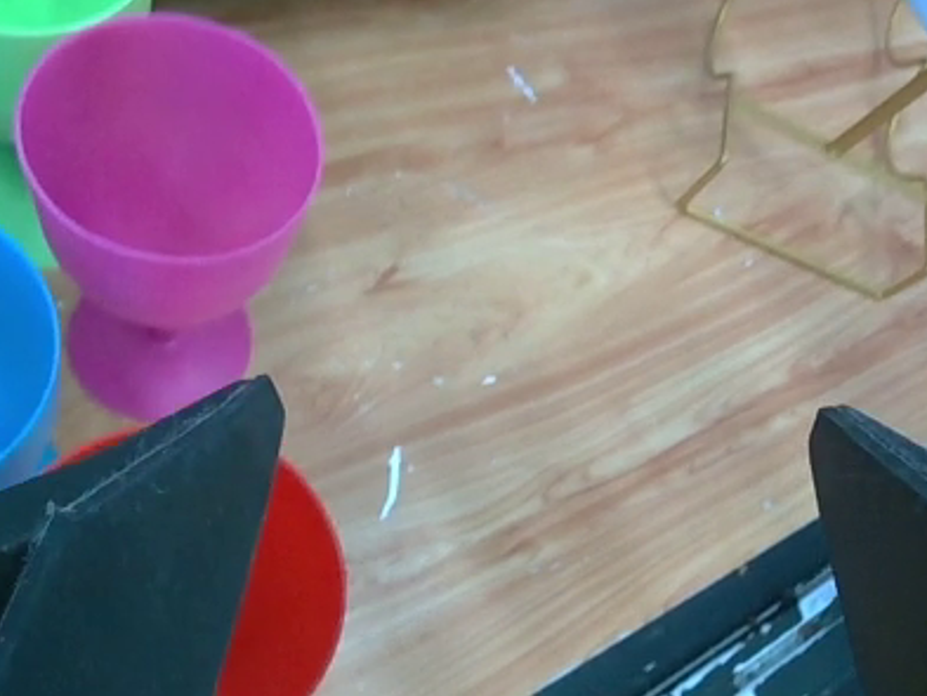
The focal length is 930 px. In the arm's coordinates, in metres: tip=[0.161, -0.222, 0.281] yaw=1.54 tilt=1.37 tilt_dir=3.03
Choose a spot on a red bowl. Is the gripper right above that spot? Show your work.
Red bowl: pixel (288, 626)
Spot straight below the gripper: (294, 633)
Offset right in the image ≈ -0.021 m
Offset up in the image ≈ -0.019 m
Image right, in the arm's axes = (cos(yaw), sin(yaw)) = (cos(1.54), sin(1.54)) = (0.031, 1.000)
Image up, in the arm's axes = (-sin(yaw), cos(yaw)) = (-1.000, 0.031)
Move = offset right * image right + offset up * image up = -0.021 * (0.031, 1.000) + (-0.019) * (-1.000, 0.031) = (0.018, -0.022) m
Goal = tip + move = (0.161, -0.222) + (0.018, -0.022) = (0.179, -0.244) m
Length of the move = sqrt(0.018^2 + (-0.022)^2) = 0.028 m
Lined up (within 0.02 m)? 0.028 >= 0.02, so no
